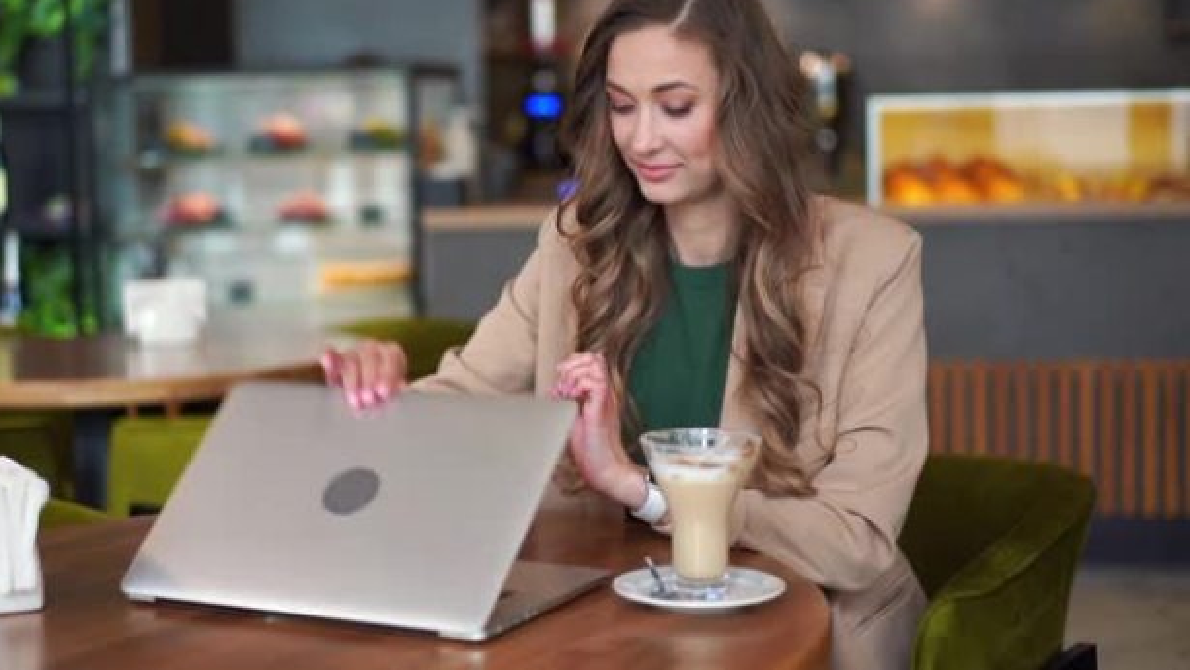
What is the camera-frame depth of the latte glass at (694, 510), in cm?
188.2
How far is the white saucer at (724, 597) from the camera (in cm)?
189.4
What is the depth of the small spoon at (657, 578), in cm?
192.1
